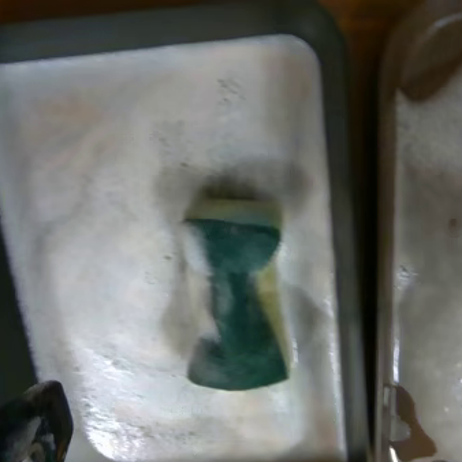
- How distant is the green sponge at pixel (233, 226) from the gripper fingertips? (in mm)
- About 119mm.
